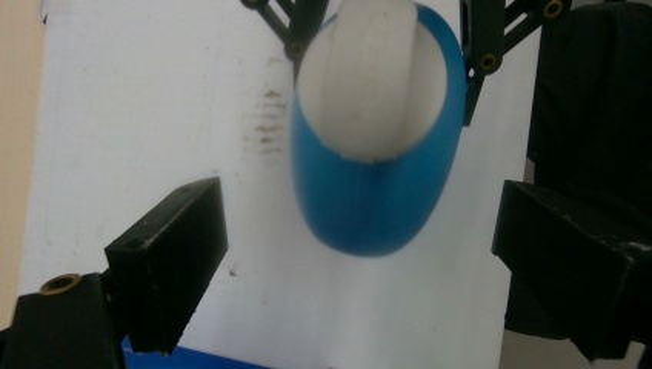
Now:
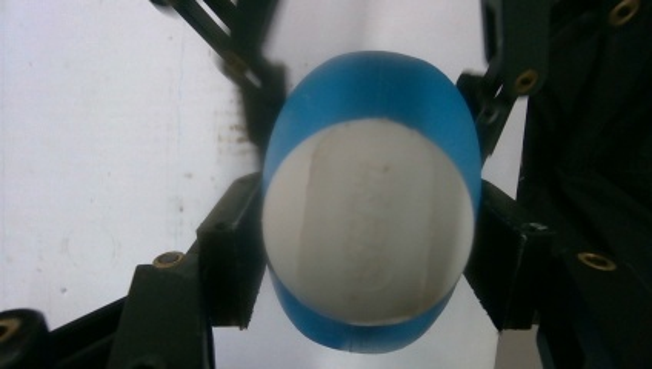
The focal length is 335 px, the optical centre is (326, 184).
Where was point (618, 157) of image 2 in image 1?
[626, 171]
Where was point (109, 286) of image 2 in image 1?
hidden
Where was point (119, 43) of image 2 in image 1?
[161, 52]
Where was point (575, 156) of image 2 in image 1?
[583, 169]
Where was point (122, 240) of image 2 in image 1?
hidden
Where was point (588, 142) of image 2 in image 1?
[595, 156]
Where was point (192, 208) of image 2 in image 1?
hidden
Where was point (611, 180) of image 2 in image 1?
[619, 194]
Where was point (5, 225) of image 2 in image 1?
[49, 211]
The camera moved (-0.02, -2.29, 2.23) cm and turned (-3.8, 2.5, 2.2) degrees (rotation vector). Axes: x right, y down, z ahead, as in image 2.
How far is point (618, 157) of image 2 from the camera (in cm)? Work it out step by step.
Same point in image 1: (626, 171)
Lens distortion: small
Corrected for the turn = (626, 171) rotated by (3.8, -2.5, -2.2) degrees = (601, 139)
Disparity in y = 139 − 157 = -18 px
Pixels from centre = 139 − 184 = -45 px
Depth = (focal length × move down − pixels from centre × move ahead) ÷ disparity = (335 × (-2.29) − (-45) × 2.23) ÷ (-18) = (-767.15 − (-100.35)) ÷ (-18) = -666.8 ÷ (-18) = 37.0 cm
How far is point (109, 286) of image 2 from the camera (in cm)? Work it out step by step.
Same point in image 1: hidden, so can't triangulate
Estimated depth ≈ 32.0 cm
